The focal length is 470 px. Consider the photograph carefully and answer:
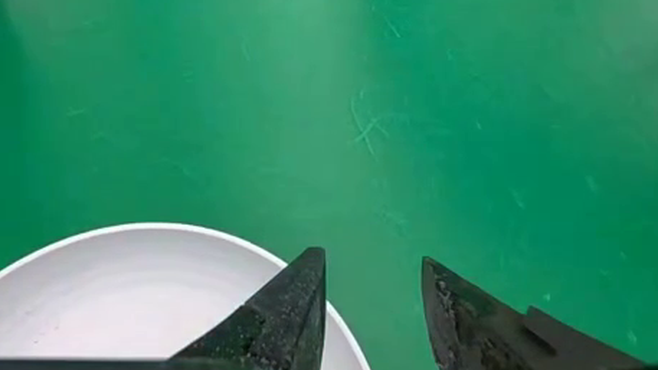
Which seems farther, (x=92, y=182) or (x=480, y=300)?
(x=92, y=182)

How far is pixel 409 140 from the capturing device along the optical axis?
27.3 centimetres

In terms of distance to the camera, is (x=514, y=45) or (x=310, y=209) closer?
(x=310, y=209)

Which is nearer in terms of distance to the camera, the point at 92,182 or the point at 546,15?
the point at 92,182

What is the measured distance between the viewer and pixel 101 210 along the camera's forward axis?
0.24 m

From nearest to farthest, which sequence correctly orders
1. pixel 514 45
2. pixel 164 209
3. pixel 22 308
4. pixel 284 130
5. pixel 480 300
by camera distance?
1. pixel 480 300
2. pixel 22 308
3. pixel 164 209
4. pixel 284 130
5. pixel 514 45

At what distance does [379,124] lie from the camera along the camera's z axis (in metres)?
0.28

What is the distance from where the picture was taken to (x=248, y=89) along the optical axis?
0.28 metres

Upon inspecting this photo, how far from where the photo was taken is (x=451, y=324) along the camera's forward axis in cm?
8.4

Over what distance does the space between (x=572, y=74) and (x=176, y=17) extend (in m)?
0.26

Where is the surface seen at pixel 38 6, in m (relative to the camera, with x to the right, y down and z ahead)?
(-0.194, -0.119, 0.302)

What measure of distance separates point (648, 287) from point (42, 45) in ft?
1.24

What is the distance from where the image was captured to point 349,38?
1.002 feet

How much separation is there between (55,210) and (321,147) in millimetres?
147

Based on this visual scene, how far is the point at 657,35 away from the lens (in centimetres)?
32.3

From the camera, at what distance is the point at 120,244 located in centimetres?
21.1

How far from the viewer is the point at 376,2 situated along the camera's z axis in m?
0.32

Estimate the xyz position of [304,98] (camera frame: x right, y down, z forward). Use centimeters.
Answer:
(-1.5, -5.2, 28.2)

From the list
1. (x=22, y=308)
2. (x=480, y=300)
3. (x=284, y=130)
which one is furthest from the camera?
(x=284, y=130)

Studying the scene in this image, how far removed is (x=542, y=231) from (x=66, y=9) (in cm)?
32.6

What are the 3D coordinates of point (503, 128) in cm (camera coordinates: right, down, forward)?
(10.5, -3.4, 28.1)

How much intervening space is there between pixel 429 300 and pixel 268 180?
17.1 cm

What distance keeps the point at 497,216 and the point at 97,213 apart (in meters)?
0.21
